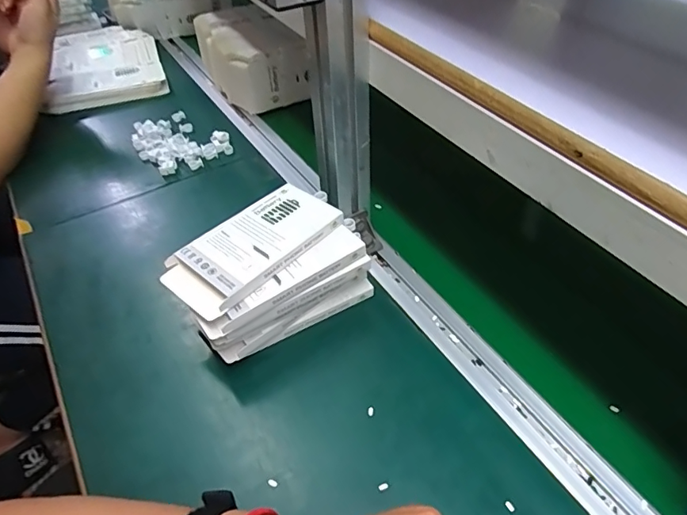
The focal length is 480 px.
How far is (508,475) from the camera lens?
1.151 ft

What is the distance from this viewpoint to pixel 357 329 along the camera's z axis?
456mm

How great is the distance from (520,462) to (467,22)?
0.488 m

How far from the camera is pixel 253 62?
0.667 meters

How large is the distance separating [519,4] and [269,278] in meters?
0.423

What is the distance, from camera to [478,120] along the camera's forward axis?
484mm

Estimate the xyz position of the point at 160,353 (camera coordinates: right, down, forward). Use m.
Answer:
(-0.165, 0.087, 0.445)

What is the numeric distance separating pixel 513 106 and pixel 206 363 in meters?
0.328

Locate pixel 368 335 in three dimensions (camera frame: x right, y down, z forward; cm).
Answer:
(2.4, 7.4, 45.2)

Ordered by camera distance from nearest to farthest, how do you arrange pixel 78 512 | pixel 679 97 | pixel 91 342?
pixel 78 512 < pixel 91 342 < pixel 679 97

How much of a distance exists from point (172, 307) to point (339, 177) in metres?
0.208

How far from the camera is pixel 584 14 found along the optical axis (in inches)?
20.50

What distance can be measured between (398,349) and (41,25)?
656 mm

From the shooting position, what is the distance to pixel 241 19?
76.4 cm

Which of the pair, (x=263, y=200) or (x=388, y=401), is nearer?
(x=388, y=401)

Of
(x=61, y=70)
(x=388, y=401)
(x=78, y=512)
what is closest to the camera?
(x=78, y=512)

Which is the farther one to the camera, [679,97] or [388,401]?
[679,97]

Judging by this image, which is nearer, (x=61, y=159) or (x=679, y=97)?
(x=679, y=97)

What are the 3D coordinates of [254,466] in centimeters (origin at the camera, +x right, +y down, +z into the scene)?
(-6.8, 16.2, 37.6)

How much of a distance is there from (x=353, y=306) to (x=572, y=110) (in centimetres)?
40.7

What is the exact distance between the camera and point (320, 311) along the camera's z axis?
0.456m

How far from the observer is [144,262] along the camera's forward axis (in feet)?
1.727

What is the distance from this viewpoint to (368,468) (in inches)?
14.31
